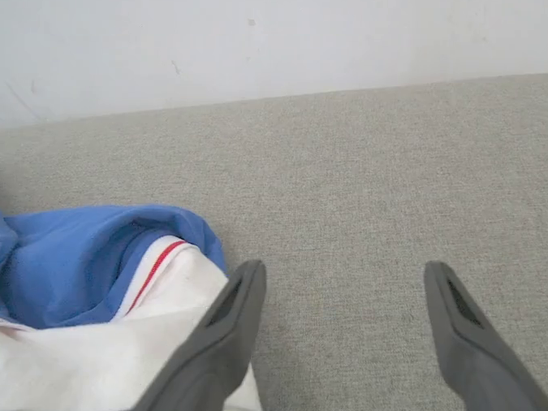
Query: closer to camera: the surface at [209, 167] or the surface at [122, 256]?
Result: That's the surface at [122, 256].
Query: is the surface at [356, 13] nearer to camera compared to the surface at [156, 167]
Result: No.
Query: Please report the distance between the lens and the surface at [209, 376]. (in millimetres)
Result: 77 millimeters, roughly.
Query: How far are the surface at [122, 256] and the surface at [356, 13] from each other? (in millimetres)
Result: Somewhere around 448 millimeters.
